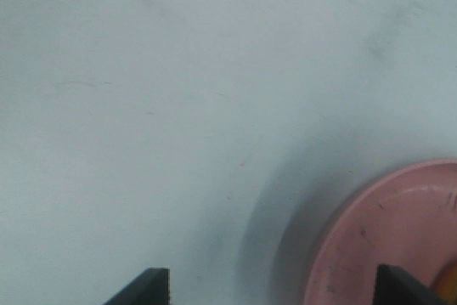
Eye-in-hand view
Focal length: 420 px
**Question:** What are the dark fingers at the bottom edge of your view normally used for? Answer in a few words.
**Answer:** Grasping and holding objects.

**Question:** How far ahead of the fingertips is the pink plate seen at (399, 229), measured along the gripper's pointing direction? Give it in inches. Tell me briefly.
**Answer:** Roughly 5.5 inches ahead of the tips.

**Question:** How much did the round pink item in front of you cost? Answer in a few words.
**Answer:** Can't tell from the photo.

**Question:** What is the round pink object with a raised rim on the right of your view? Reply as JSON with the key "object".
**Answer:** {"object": "plate"}

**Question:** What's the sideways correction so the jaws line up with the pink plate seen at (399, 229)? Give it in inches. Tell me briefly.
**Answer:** Maybe 3.3 inches right.

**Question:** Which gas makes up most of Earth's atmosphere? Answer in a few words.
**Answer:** Nitrogen.

